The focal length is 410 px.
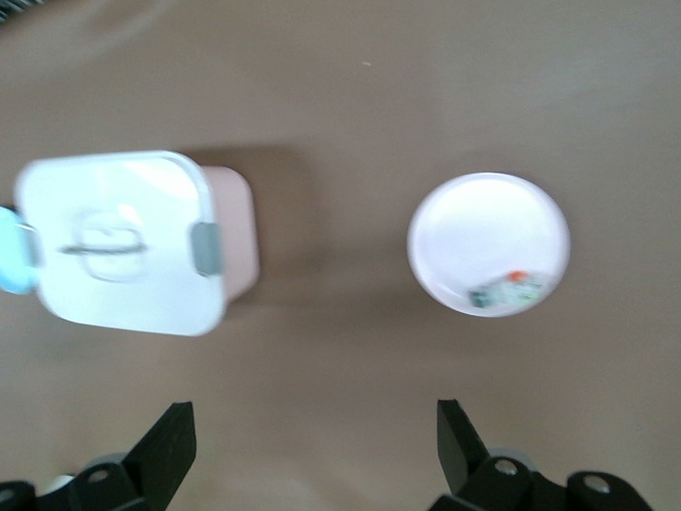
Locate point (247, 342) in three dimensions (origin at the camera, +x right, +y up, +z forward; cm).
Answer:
(-16.1, -14.3, 69.3)

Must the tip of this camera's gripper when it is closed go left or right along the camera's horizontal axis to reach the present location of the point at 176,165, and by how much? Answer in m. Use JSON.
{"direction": "left", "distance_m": 0.185}

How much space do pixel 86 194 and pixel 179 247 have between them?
0.526 ft

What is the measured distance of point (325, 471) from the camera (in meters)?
0.702

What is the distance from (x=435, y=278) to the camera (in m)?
0.550

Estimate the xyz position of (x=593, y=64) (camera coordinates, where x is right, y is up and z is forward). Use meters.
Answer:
(0.275, 0.212, 0.449)

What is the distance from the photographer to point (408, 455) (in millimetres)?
639

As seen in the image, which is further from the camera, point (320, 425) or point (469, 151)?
point (320, 425)

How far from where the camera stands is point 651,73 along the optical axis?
43.4cm

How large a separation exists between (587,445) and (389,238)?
14.98 inches

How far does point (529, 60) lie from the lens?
1.537 feet

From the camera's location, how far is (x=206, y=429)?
771 millimetres

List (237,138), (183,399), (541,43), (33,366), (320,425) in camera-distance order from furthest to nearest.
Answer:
(33,366)
(183,399)
(320,425)
(237,138)
(541,43)

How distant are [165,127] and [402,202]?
0.401 m

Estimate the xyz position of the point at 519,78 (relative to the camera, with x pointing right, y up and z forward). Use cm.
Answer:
(20.5, 20.8, 47.5)

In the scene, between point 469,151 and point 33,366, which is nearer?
point 469,151

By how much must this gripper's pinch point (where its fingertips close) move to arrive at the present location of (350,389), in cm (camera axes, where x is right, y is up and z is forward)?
(2.2, -14.7, 48.3)

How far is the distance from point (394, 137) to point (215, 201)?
0.796 feet

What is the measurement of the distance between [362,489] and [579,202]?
21.75 inches

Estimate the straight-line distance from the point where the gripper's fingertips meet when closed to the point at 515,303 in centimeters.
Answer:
41.8

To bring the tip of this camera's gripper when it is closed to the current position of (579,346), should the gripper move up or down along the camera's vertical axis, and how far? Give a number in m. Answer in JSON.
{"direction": "down", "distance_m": 0.054}

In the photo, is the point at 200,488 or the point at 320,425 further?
the point at 200,488

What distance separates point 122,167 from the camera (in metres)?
0.510

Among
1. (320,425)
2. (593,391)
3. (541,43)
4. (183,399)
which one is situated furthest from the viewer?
(183,399)

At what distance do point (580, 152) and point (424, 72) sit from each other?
0.682 feet

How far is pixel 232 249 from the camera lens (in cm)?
54.9

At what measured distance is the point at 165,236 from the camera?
51.1 centimetres
